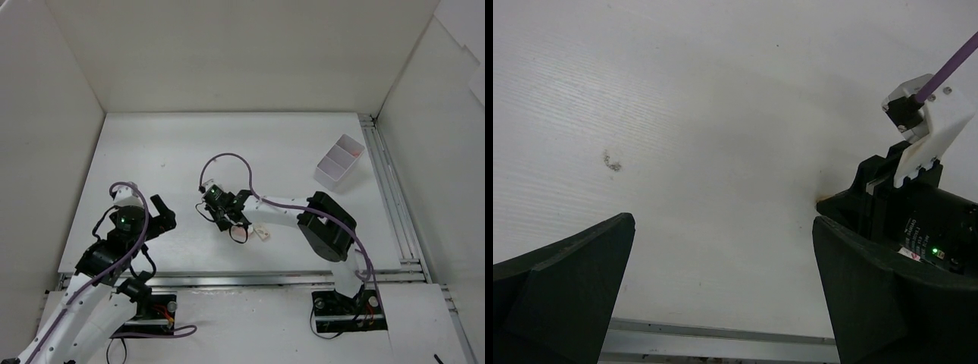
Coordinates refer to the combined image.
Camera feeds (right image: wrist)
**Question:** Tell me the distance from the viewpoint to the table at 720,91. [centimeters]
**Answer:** It's roughly 31.8 cm from the lens.

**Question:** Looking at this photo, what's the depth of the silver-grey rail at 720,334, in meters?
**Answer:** I'd say 0.305 m.

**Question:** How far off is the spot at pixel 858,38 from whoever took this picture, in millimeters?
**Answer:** Its depth is about 386 mm.

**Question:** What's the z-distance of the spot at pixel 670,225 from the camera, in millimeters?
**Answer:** Roughly 293 mm from the viewpoint.

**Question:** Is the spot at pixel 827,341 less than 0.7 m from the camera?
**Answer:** Yes.

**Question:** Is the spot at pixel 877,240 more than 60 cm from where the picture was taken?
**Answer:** No.

